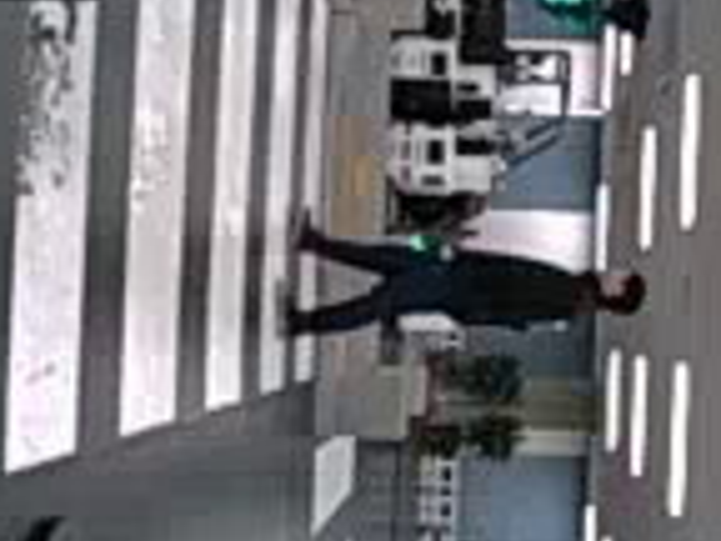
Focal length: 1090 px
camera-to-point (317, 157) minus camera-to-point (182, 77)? about 2.66 metres
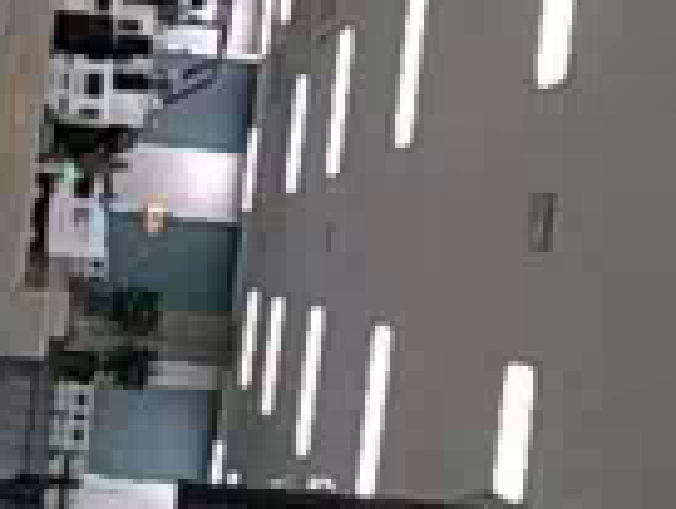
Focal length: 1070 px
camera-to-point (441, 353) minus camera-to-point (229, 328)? about -6.78 metres
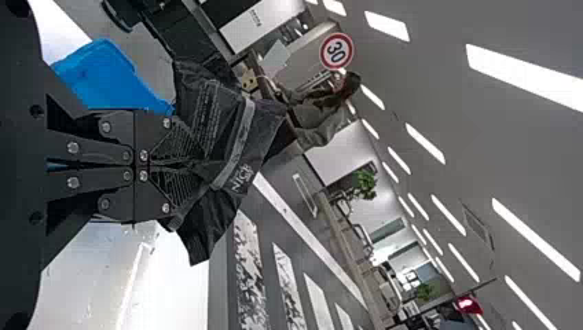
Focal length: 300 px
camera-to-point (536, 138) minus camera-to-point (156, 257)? about 2.17 metres
